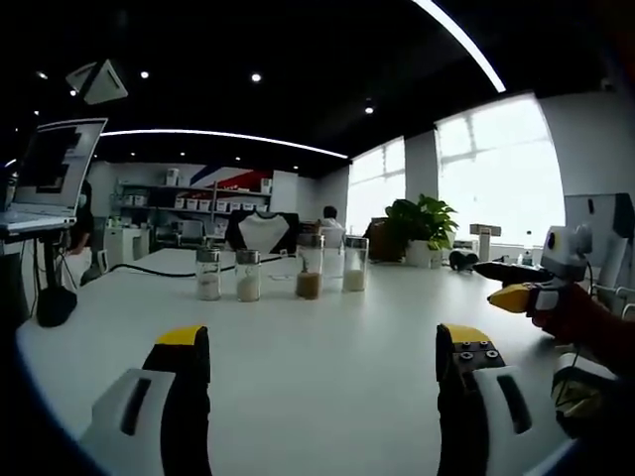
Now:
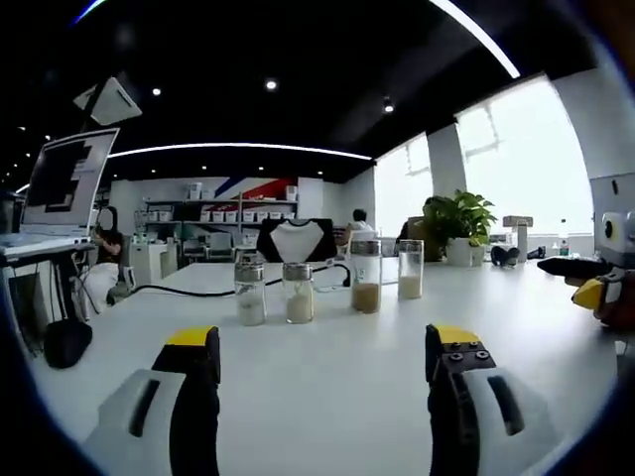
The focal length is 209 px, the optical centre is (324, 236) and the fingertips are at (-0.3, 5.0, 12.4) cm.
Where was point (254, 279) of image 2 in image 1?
[211, 260]
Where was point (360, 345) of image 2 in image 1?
[303, 327]
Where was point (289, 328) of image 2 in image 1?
[239, 306]
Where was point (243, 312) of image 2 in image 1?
[201, 289]
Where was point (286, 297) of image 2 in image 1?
[238, 278]
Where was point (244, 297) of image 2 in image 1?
[203, 276]
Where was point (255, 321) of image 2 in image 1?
[210, 297]
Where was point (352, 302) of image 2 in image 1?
[296, 289]
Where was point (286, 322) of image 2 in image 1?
[236, 300]
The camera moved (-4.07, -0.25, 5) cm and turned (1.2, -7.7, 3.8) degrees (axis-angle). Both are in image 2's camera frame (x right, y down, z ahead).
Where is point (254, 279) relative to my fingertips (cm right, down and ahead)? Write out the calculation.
Same point in image 1: (211, 260)
Lens distortion: too large to triangulate
Depth: about 26.9 cm
Right of the camera: about -9.5 cm
Down from the camera: about 5.8 cm
Offset = (right, down, depth) - fingertips = (-9.5, 5.8, 26.9) - (-0.3, 5.0, 12.4) = (-9.2, 0.8, 14.5) cm
Is that point where the fingertips would close? no
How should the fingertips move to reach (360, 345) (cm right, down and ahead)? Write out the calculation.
Same point in image 1: (303, 327)
Lens distortion: too large to triangulate
Depth: about 21.6 cm
Right of the camera: about 4.2 cm
Down from the camera: about 12.6 cm
Offset = (right, down, depth) - fingertips = (4.2, 12.6, 21.6) - (-0.3, 5.0, 12.4) = (4.5, 7.6, 9.2) cm
Is that point where the fingertips would close? no
